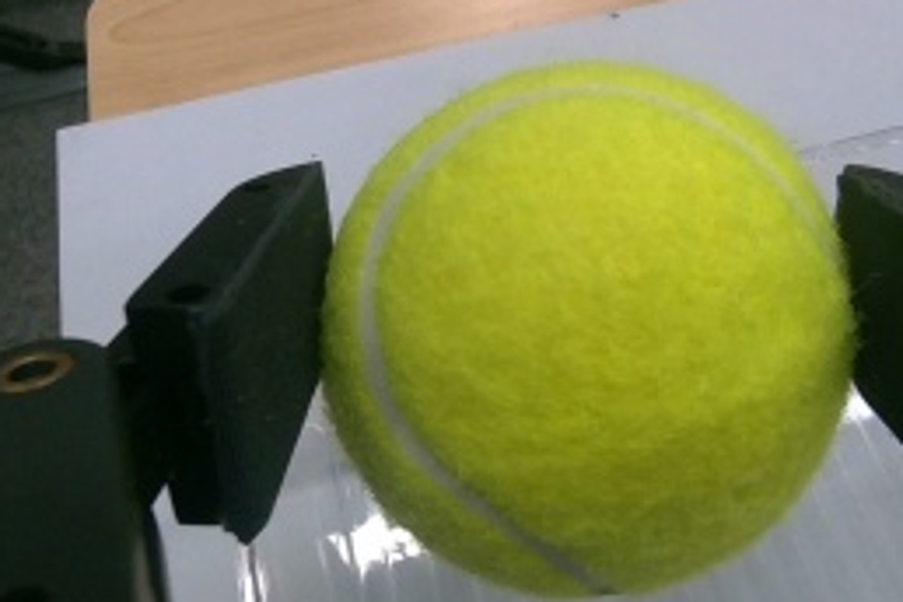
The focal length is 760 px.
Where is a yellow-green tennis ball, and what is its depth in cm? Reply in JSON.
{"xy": [586, 344], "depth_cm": 8.4}
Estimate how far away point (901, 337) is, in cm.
9.2
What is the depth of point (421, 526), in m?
0.094
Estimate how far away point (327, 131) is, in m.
0.260
